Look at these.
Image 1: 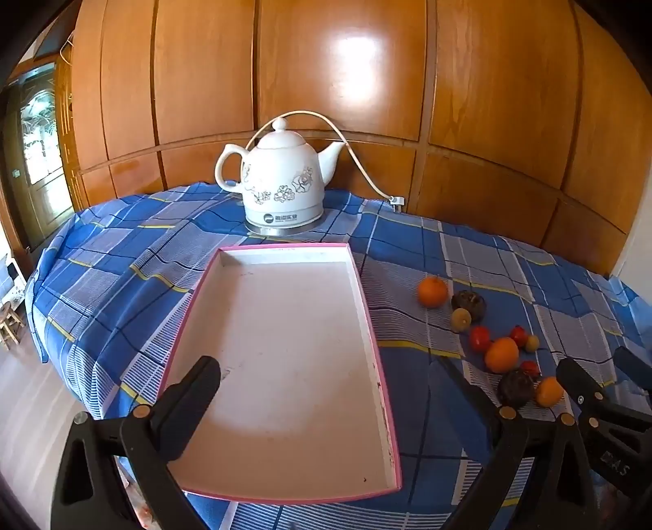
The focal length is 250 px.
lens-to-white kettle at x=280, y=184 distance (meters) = 0.37
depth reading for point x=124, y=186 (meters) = 0.72
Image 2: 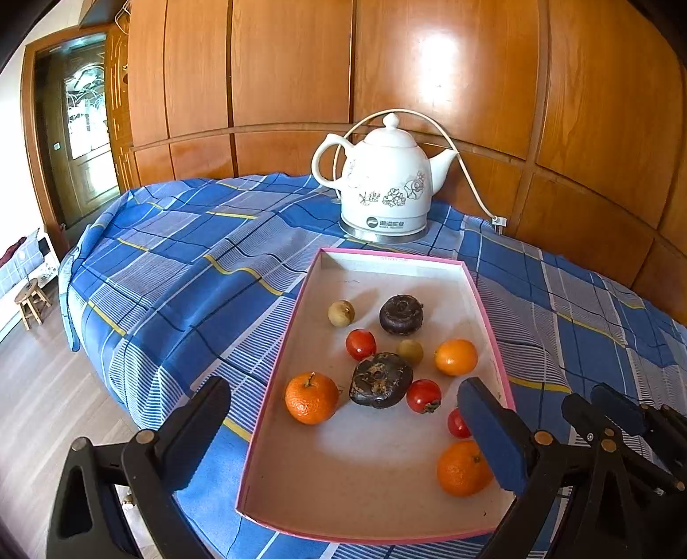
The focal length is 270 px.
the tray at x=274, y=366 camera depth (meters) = 0.20
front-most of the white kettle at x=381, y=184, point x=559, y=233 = white kettle at x=381, y=184
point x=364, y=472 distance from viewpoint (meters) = 0.16
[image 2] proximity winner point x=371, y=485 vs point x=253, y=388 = point x=371, y=485
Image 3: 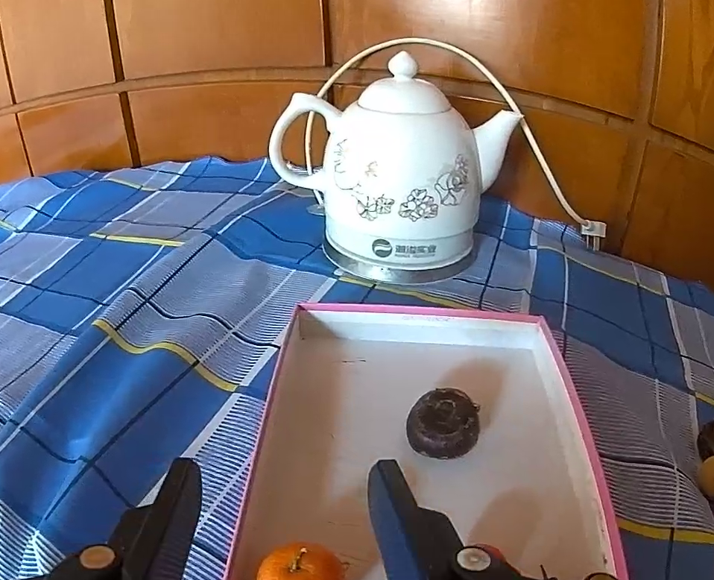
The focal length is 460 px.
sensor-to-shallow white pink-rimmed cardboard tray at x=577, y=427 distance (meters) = 0.25
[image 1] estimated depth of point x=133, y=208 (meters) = 0.56
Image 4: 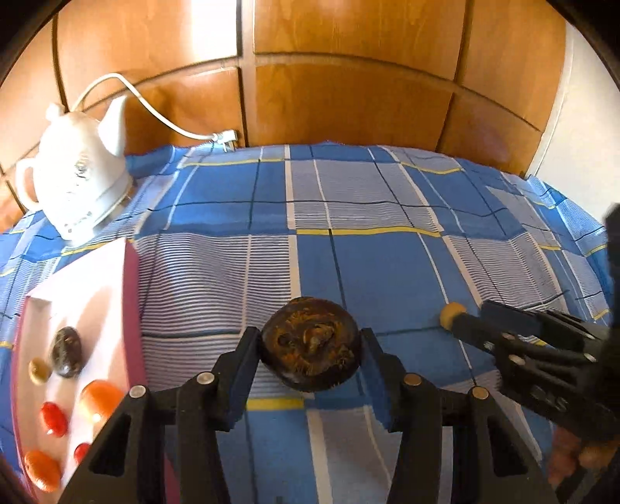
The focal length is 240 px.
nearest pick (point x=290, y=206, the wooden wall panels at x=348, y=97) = point x=290, y=206
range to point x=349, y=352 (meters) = 0.10
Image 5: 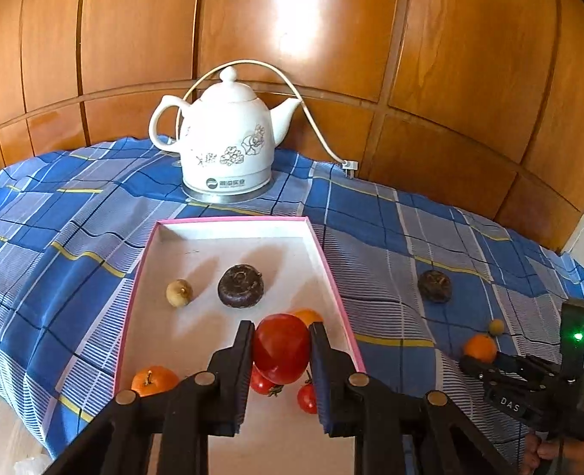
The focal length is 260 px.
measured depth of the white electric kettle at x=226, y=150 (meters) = 0.34
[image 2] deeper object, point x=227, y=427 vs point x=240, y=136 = point x=240, y=136
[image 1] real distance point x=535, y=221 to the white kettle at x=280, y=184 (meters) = 0.60
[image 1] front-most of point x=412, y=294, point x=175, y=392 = point x=175, y=392
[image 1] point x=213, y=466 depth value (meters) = 0.15
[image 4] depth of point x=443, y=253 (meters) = 0.22
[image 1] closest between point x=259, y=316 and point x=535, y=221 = point x=259, y=316
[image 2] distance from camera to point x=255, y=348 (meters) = 0.25
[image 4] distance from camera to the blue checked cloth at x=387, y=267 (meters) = 0.21
